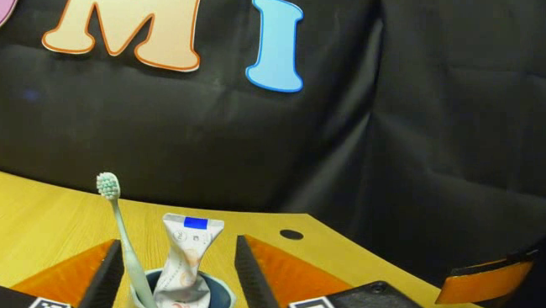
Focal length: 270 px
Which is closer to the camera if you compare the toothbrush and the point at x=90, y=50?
The closer one is the toothbrush.
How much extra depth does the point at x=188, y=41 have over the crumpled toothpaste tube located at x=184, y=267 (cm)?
About 37.9 cm.
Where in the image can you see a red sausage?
There isn't a red sausage in this view.
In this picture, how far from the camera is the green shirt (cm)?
I don't see any green shirt in this image.
